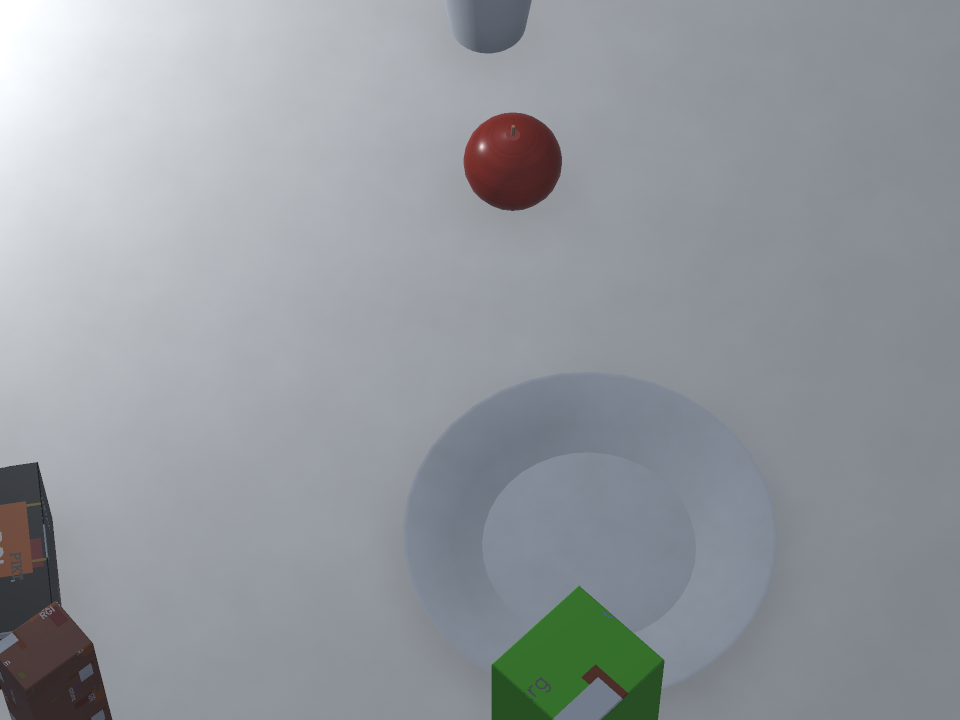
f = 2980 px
Q1. Guess how far the spot at pixel [751, 187] is from the lens. Answer in m.
A1. About 2.18 m.

Q2. From the camera's point of view, is the spot at pixel [689, 229] more than 1 m away? Yes or no?
A2. Yes.

Q3. Where along the depth axis is the spot at pixel [622, 555], counting from the camera (m)?
A3. About 2.01 m.

Q4. Camera distance of the spot at pixel [557, 379] (m)?
A4. About 2.06 m.

Q5. I'd like to know the distance between the spot at pixel [557, 379] and the spot at pixel [689, 229]. Answer in m.
A5. About 0.17 m.

Q6. Camera distance of the spot at pixel [643, 492] (m)?
A6. About 2.04 m.

Q7. please estimate depth for the spot at pixel [688, 221]
Answer in m.
A7. About 2.16 m.

Q8. How distant is the spot at pixel [622, 555] from the spot at pixel [751, 187] (m)?
A8. About 0.32 m.

